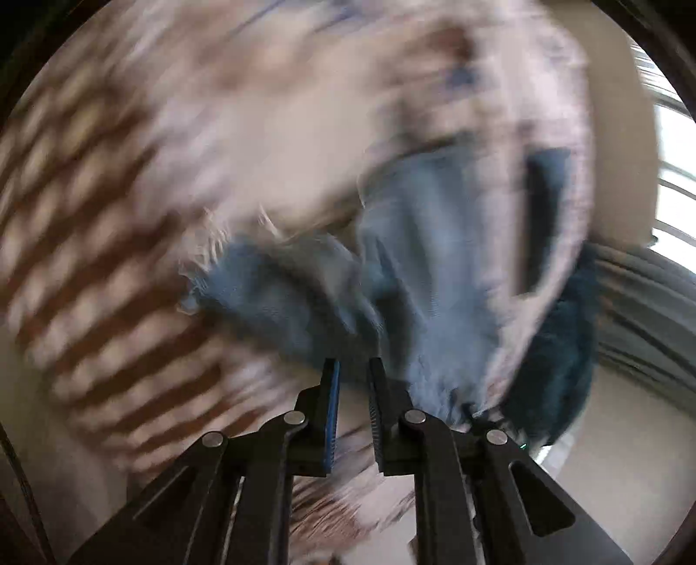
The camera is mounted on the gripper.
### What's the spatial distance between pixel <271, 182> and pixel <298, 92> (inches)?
2.5 in

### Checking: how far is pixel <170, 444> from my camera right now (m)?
0.159 m

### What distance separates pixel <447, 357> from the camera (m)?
0.338 m

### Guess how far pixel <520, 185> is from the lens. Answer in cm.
33.5 cm

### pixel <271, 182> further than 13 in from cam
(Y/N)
N

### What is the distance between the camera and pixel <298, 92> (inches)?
5.0 in

